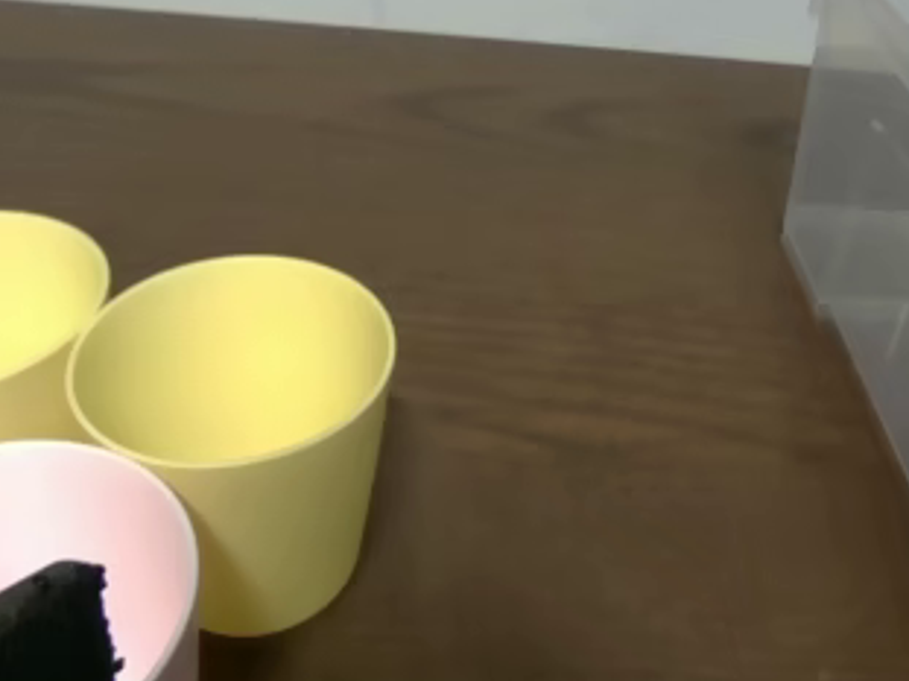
Q: What is the longest dimension of the yellow cup seen at column 235, row 358? Use cm.
A: 9.5 cm
Q: need width of the yellow cup seen at column 235, row 358
Use cm.
A: 6.3 cm
Q: distance from camera to the yellow cup seen at column 235, row 358? Use cm.
A: 27.4 cm
